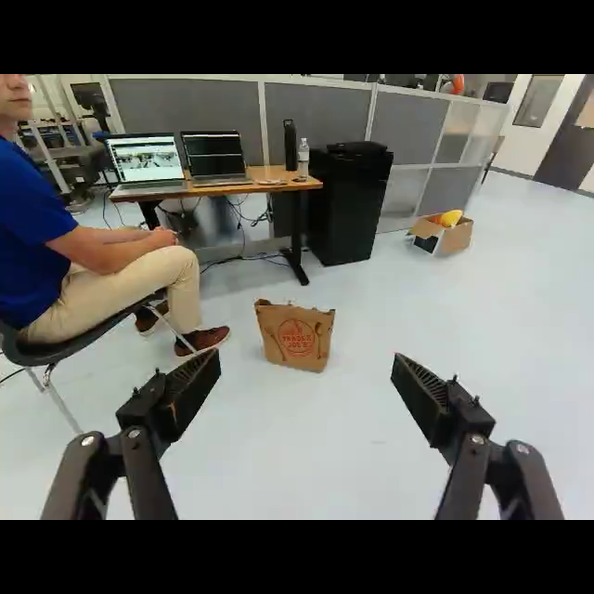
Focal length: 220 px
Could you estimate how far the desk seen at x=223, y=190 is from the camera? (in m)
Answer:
1.04
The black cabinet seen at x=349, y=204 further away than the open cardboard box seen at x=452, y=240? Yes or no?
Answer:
No
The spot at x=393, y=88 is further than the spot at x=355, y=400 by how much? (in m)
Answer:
0.55
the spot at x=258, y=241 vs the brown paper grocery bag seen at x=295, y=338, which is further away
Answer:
spot at x=258, y=241
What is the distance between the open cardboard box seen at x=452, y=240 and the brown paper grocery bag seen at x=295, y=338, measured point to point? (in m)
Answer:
1.84
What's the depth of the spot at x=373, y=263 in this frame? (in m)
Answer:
1.96
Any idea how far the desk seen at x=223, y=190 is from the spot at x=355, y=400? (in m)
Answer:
1.15
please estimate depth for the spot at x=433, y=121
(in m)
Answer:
1.86
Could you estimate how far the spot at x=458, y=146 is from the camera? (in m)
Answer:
2.12
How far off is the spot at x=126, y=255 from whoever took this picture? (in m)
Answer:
0.77
